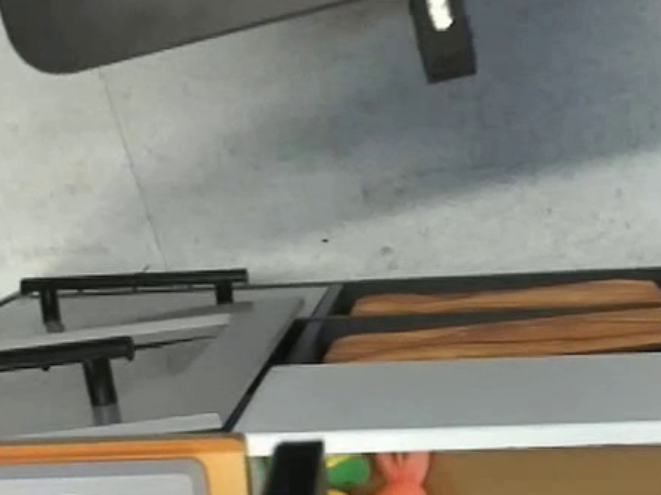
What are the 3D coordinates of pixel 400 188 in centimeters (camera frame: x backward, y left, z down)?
(-108.7, -7.0, -5.7)

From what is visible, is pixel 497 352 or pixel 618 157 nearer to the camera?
pixel 497 352

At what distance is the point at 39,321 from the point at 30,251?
183 mm

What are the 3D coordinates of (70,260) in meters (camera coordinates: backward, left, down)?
(-1.137, 0.257, 0.015)

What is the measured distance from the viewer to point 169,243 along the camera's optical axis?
1124 mm

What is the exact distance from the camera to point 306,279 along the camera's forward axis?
1.11 metres

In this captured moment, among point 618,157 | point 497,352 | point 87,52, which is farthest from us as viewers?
point 618,157

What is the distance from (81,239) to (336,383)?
533 millimetres

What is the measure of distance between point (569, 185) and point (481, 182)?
86 millimetres

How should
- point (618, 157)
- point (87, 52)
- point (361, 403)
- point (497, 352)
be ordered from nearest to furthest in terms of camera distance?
point (87, 52) → point (361, 403) → point (497, 352) → point (618, 157)

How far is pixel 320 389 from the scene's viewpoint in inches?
26.19

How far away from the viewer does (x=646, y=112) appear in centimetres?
104.5

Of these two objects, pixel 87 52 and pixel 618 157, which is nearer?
pixel 87 52

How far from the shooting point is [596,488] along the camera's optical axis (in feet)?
2.10

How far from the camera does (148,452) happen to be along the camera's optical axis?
58.5 centimetres

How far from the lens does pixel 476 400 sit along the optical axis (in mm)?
625

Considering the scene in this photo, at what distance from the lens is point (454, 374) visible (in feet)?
2.22

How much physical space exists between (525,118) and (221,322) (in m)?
0.38

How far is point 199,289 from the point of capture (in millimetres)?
1049

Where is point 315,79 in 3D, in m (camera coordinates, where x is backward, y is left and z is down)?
(-1.084, 0.012, -0.160)

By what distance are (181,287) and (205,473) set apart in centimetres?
43.4

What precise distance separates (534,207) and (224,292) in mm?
318
